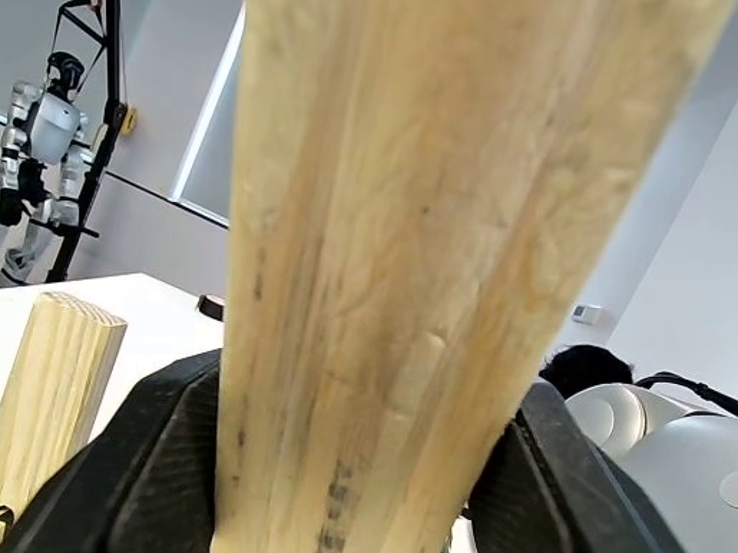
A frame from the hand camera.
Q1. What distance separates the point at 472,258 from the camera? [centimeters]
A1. 5.4cm

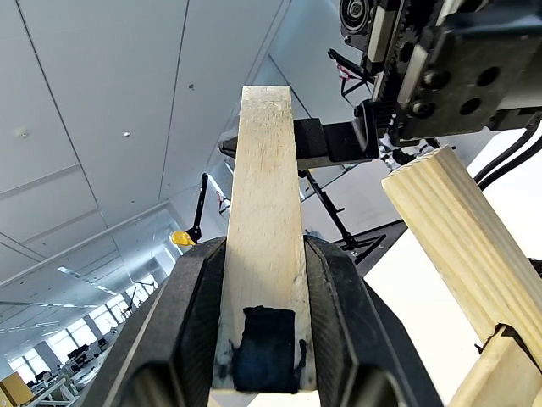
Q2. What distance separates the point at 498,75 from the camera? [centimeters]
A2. 8.1cm

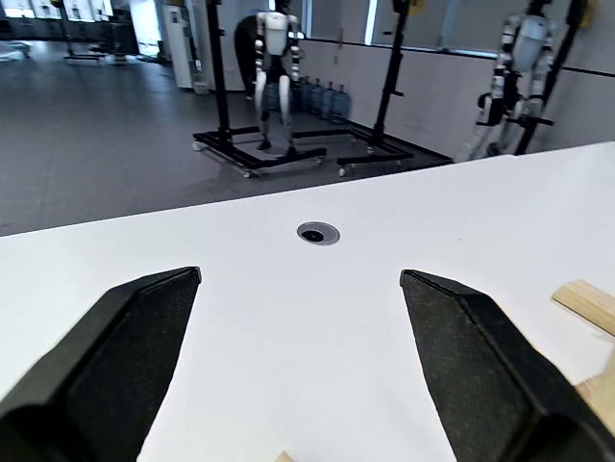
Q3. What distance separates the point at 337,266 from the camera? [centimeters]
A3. 33.7cm

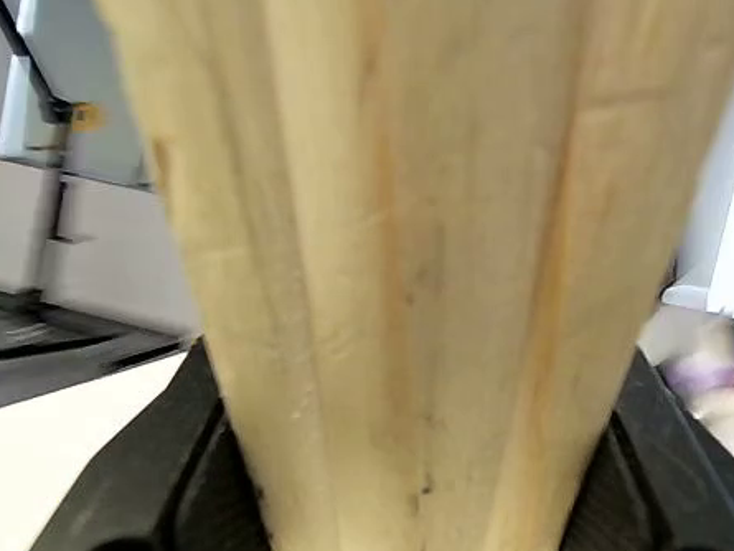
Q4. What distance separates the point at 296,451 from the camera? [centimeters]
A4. 6.1cm

